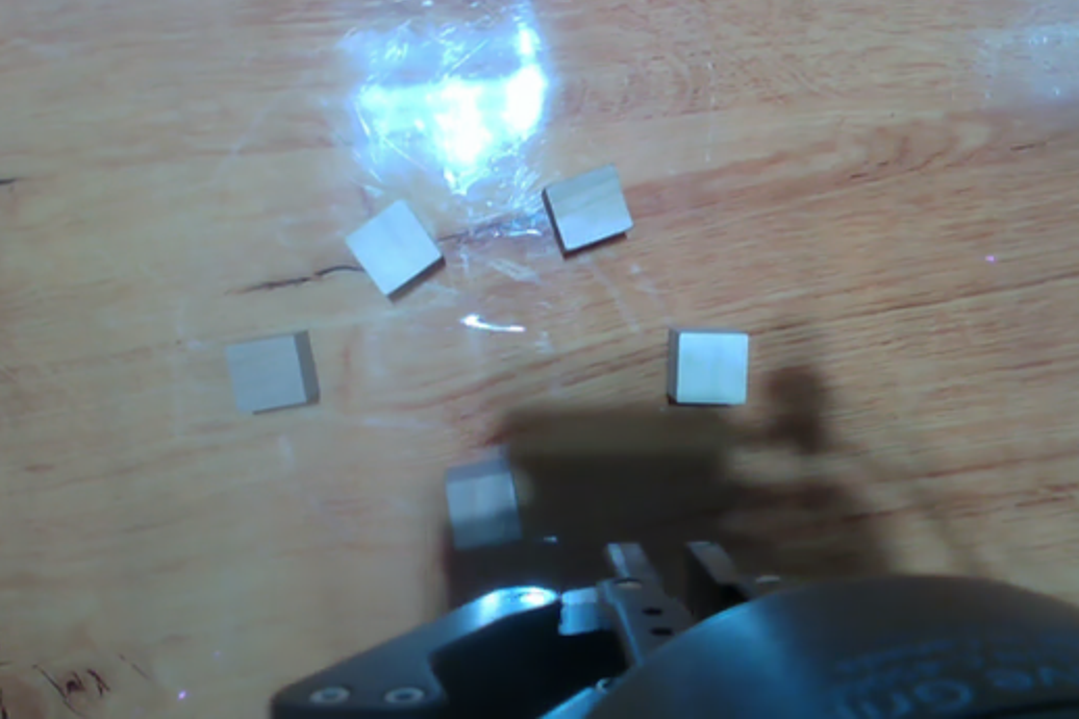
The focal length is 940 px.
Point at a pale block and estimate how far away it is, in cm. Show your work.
Location: (584, 199)
Opposite edges: (553, 221), (624, 196)
Apparent size = √((624 - 553)² + (221 - 196)²) = 75 px
Actual size ≈ 3.1 cm
Distance = focal length · actual size / apparent size = 940 · 3.1 / 75 = 38.9 cm
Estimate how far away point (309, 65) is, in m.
0.410
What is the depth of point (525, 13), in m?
0.409
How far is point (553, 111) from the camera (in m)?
0.414
